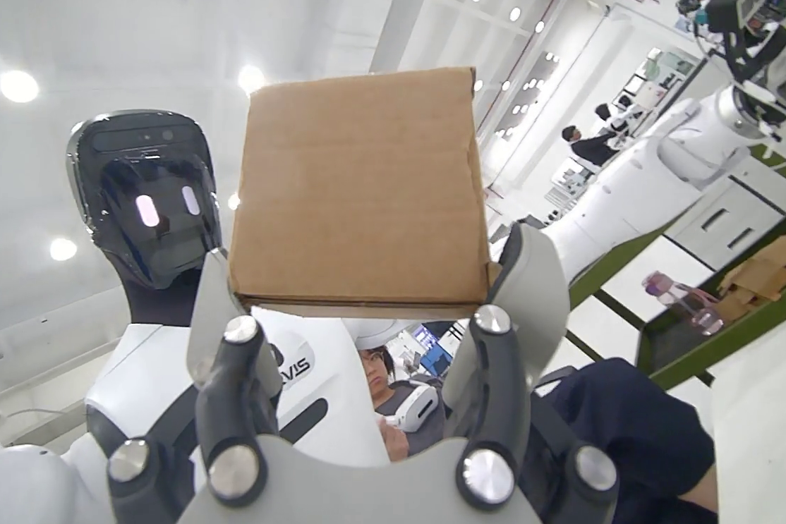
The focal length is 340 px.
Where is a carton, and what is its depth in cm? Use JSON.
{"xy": [357, 185], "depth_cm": 10.4}
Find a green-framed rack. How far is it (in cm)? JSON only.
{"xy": [684, 366], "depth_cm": 64.8}
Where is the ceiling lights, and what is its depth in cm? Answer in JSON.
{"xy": [18, 84], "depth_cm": 251.9}
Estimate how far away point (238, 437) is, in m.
0.062
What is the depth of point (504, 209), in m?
6.745
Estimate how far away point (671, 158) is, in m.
0.423
